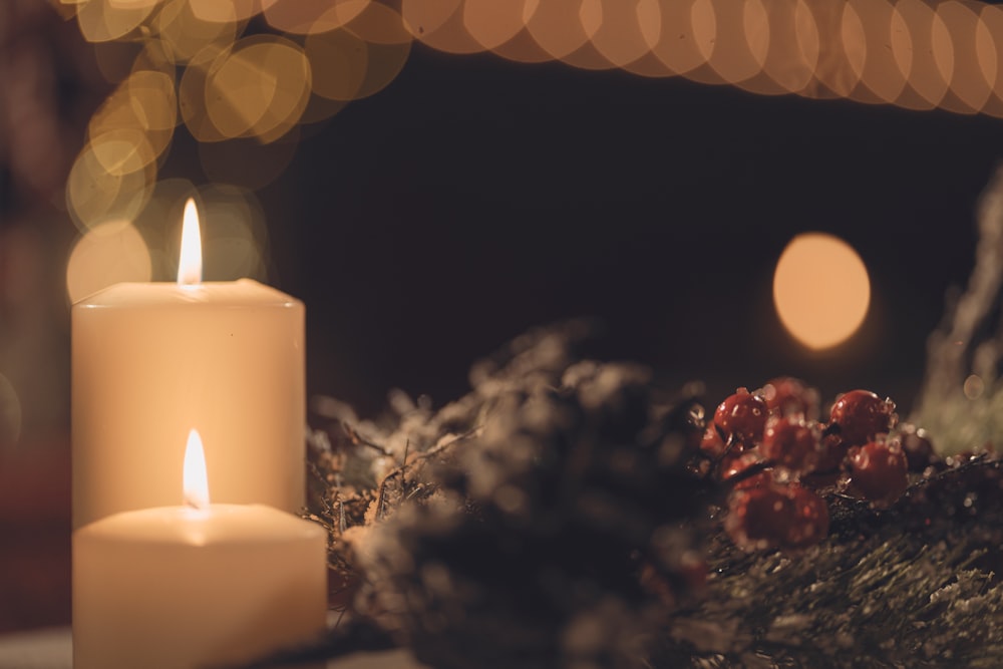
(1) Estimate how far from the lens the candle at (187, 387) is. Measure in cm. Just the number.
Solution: 47.1
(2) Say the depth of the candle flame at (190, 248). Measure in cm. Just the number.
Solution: 51.4
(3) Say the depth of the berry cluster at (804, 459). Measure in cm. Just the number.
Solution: 44.2
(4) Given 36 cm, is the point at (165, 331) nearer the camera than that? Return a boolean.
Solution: false
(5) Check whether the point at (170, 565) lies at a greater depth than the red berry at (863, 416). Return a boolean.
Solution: false
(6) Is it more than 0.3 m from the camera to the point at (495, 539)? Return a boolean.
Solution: true
